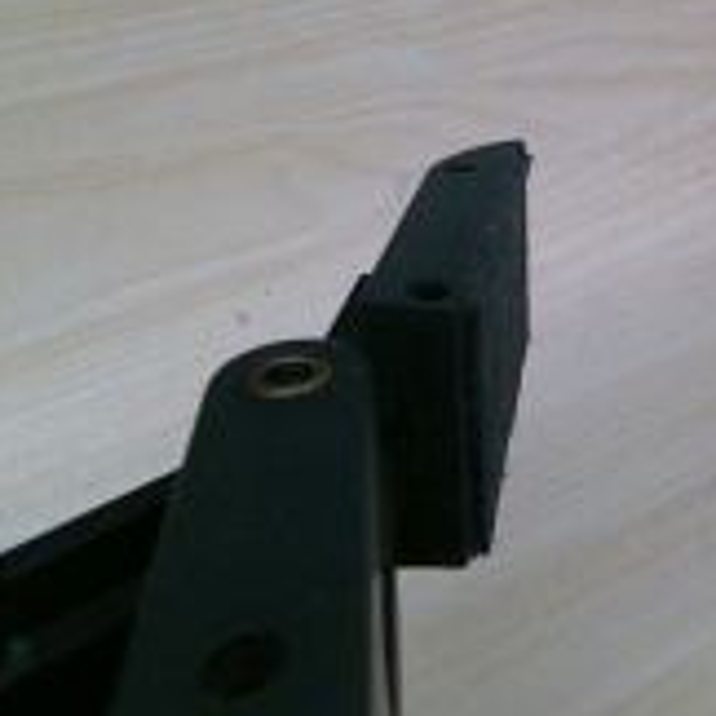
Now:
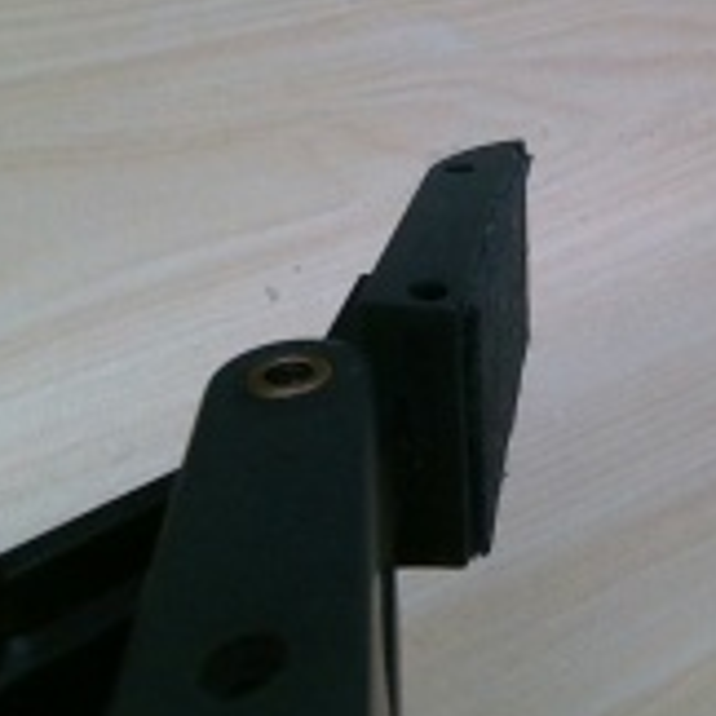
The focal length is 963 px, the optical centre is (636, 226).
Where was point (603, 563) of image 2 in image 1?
[572, 577]
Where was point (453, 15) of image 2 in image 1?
[423, 37]
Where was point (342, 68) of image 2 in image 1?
[313, 92]
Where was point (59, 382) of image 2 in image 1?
[32, 410]
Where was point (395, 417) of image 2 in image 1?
on the gripper
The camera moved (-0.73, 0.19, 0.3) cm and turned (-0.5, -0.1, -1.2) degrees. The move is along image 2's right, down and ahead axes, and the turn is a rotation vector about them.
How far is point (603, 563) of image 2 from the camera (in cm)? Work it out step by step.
Same point in image 1: (572, 577)
Lens distortion: small
With the camera's turn undone = (572, 577) rotated by (0.5, 0.1, 1.2) degrees = (567, 566)
Disparity in x = 567 − 603 = -36 px
Pixels from centre = 567 − 636 = -69 px
Depth = (focal length × move right − pixels from centre × move ahead) ÷ disparity = (963 × (-0.73) − (-69) × 0.3) ÷ (-36) = (-702.99 − (-20.7)) ÷ (-36) = -682.29 ÷ (-36) = 19.0 cm
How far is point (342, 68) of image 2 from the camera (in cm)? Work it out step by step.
Same point in image 1: (313, 92)
Lens distortion: small
With the camera's turn undone = (313, 92) rotated by (0.5, 0.1, 1.2) degrees = (317, 77)
Disparity in x = 317 − 342 = -25 px
Pixels from centre = 317 − 636 = -319 px
Depth = (focal length × move right − pixels from centre × move ahead) ÷ disparity = (963 × (-0.73) − (-319) × 0.3) ÷ (-25) = (-702.99 − (-95.7)) ÷ (-25) = -607.29 ÷ (-25) = 24.3 cm
